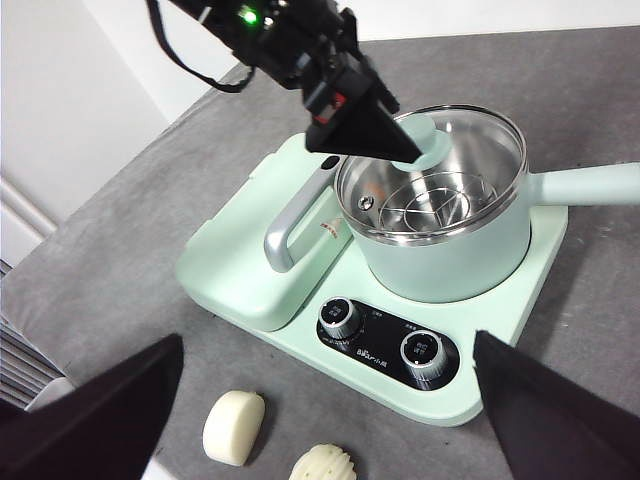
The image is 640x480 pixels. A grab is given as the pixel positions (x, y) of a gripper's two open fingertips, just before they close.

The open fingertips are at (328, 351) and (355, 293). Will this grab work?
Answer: No

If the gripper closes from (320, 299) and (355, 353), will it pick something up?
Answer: Yes

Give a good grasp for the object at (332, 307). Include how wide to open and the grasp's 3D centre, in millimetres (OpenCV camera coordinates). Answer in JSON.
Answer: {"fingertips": [[321, 345], [362, 300]], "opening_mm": 55, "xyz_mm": [13, 75, 404]}

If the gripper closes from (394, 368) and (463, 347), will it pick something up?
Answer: Yes

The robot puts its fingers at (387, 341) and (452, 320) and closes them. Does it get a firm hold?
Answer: No

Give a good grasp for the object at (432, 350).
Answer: [[396, 339], [462, 374]]

